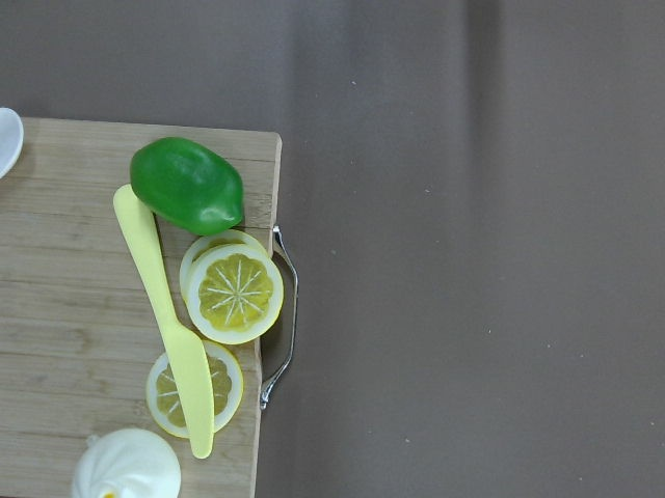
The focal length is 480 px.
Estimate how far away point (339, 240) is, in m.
0.324
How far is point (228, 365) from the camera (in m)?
0.295
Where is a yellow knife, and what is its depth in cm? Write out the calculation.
Location: (183, 347)
Edge pixels: (128, 185), (212, 444)
Apparent span = √((212 - 128)² + (444 - 185)²) = 272 px
Real span ≈ 16.9 cm
Depth = focal length · real span / apparent span = 480 · 16.9 / 272 = 29.8 cm
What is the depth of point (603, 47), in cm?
34.1
